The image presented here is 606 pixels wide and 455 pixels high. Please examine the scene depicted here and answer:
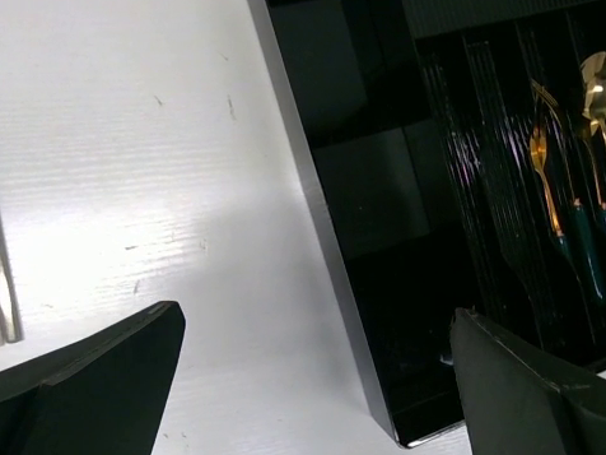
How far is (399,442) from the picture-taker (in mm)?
299

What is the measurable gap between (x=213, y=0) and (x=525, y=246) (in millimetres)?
280

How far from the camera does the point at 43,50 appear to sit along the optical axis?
0.323 metres

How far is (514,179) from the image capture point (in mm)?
368

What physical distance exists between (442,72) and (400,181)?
0.272 feet

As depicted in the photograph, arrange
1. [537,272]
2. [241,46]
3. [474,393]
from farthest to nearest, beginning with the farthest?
[537,272] > [241,46] > [474,393]

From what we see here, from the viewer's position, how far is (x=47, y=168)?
0.321 metres

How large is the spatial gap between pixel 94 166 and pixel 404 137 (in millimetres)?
208

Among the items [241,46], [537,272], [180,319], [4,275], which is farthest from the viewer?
[537,272]

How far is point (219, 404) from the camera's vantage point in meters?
0.332

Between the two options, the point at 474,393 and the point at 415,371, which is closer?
the point at 474,393

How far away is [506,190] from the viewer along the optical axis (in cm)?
36.7

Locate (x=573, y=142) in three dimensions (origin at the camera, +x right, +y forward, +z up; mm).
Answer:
(205, 370, 65)

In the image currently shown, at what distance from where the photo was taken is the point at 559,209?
1.214 ft

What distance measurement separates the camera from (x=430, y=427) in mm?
311

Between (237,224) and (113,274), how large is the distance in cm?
8.4

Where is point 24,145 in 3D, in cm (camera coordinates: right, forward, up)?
(-17.0, 31.9, 4.9)

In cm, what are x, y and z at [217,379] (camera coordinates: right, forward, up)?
(-5.7, 33.3, -10.2)

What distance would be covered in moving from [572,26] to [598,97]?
0.054 metres

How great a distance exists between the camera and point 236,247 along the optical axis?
33.9cm

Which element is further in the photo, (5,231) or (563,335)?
(563,335)

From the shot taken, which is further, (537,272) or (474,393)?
(537,272)

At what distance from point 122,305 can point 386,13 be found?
0.256 meters
